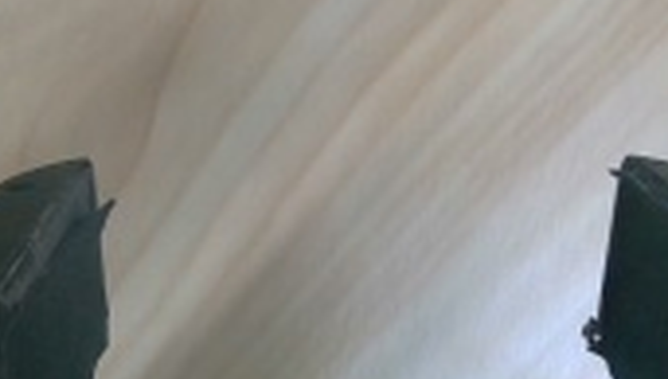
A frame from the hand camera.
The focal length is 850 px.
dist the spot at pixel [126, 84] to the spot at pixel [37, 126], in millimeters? 22
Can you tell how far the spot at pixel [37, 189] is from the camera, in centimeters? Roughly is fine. 10
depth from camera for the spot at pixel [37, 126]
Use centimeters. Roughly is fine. 19
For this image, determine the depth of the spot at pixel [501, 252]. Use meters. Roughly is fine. 0.19
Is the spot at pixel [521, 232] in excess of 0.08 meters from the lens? Yes
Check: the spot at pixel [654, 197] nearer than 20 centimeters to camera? Yes
